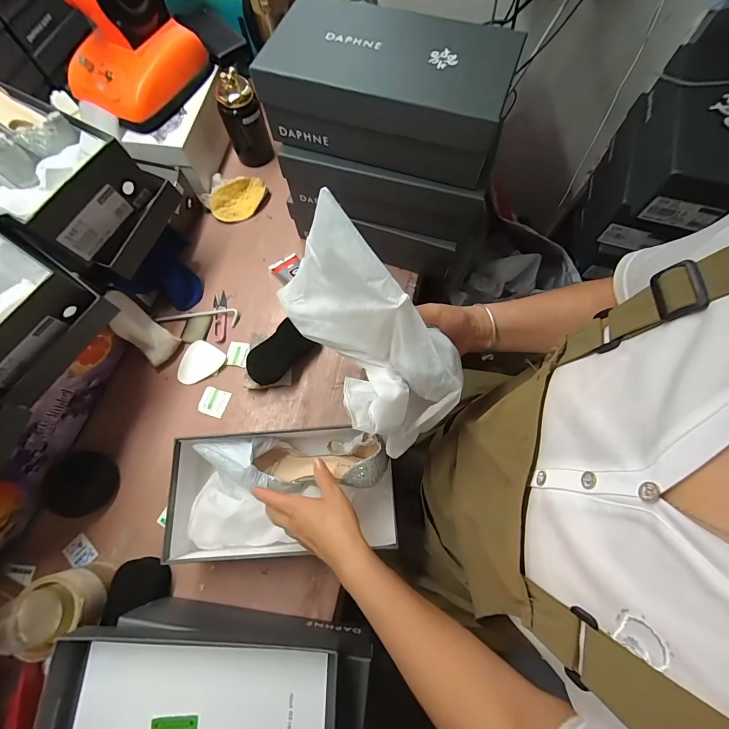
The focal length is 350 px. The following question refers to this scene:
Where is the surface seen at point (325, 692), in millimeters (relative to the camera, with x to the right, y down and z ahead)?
(-42, 350, 371)

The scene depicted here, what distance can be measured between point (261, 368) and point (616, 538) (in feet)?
1.61

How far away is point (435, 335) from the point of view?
0.34 meters

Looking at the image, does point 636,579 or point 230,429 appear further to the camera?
point 230,429

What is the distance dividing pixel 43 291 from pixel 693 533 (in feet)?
1.97

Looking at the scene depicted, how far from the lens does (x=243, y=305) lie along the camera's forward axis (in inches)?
25.21

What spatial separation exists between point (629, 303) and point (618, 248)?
548mm

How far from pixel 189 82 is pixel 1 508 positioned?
758mm

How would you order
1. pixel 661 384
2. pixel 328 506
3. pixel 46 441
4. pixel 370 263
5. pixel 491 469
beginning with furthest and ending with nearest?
pixel 46 441 → pixel 328 506 → pixel 491 469 → pixel 370 263 → pixel 661 384

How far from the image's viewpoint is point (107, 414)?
1.902ft

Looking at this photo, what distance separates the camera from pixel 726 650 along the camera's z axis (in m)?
0.15

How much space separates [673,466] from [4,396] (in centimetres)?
63.8

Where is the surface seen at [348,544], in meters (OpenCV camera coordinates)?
(-0.017, 0.189, 0.365)

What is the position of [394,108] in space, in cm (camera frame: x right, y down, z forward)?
(3.4, -29.1, 39.4)

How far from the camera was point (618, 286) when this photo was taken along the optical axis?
1.165 feet

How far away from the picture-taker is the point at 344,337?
35.8 centimetres

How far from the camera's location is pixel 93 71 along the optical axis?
1.912 feet

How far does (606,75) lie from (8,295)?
109.0 centimetres

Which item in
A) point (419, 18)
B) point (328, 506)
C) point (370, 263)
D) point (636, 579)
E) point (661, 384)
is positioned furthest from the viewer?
point (419, 18)

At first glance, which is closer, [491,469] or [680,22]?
[491,469]

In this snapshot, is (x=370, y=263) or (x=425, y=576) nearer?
(x=370, y=263)

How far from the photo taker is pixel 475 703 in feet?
0.90

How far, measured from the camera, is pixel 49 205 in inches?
16.83
